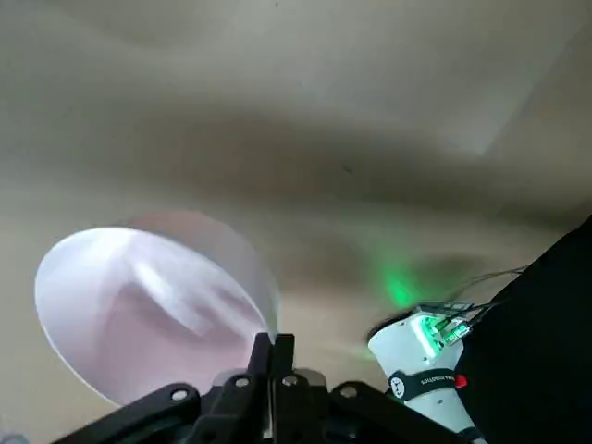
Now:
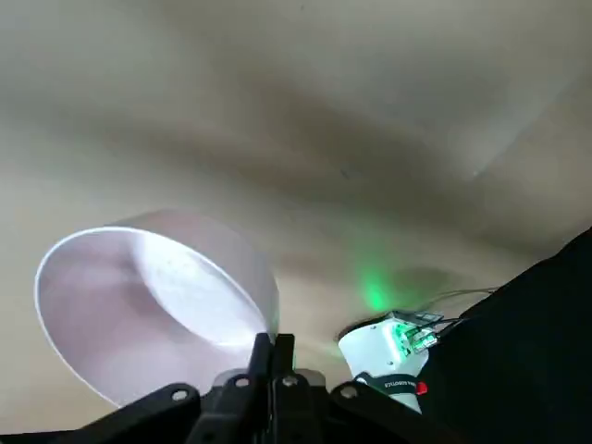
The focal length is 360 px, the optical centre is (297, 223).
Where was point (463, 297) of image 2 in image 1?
[492, 281]
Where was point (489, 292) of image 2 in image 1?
[518, 273]
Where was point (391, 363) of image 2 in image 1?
[425, 358]
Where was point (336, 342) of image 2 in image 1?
[365, 343]
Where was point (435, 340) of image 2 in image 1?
[467, 330]
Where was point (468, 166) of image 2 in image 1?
[470, 145]
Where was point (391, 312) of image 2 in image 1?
[418, 306]
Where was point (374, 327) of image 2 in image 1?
[402, 324]
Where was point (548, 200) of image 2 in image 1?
[564, 167]
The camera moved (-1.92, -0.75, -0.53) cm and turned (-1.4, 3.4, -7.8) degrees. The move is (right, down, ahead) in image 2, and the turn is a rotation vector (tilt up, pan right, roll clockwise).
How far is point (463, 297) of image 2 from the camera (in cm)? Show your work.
Same point in image 1: (492, 281)
Lens distortion: small
With the camera's turn undone = (492, 281) rotated by (1.4, -3.4, 7.8) degrees = (456, 294)
Disparity in x = 456 - 463 = -7 px, too small to triangulate
Estimated depth ~ 76.2 cm
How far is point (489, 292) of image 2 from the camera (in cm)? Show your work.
Same point in image 1: (518, 273)
Lens distortion: small
With the camera's turn undone = (518, 273) rotated by (1.4, -3.4, 7.8) degrees = (481, 290)
Disparity in x = 481 - 489 = -8 px, too small to triangulate
Estimated depth ~ 76.7 cm
